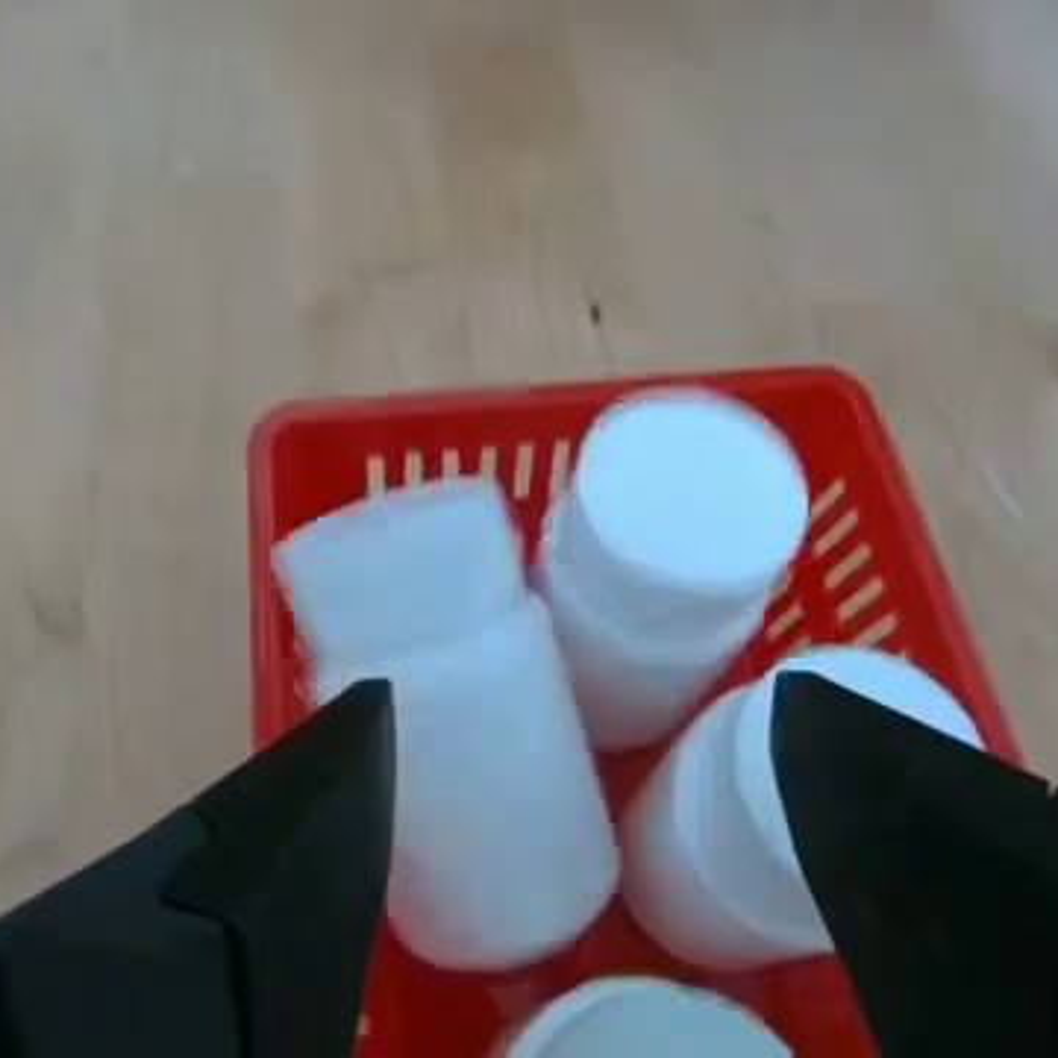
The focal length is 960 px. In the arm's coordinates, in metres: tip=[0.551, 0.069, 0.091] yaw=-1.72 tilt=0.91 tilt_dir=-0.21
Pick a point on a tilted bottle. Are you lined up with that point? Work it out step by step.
Tilted bottle: pixel (456, 730)
Spot straight below the gripper: (553, 768)
Offset right in the image ~ -0.013 m
Offset up in the image ~ 0.003 m
Image right, in the arm's axes = (cos(yaw), sin(yaw)) = (cos(-1.72), sin(-1.72)) = (-0.149, -0.989)
Image up, in the arm's axes = (-sin(yaw), cos(yaw)) = (0.989, -0.149)
Move = offset right * image right + offset up * image up = -0.013 * (-0.149, -0.989) + 0.003 * (0.989, -0.149) = (0.005, 0.012) m
New position = tip + move = (0.551, 0.069) + (0.005, 0.012) = (0.556, 0.081) m
Length of the move = sqrt(0.005**2 + 0.012**2) = 0.013 m
Lined up (within 0.02 m)? 0.013 < 0.02, so yes
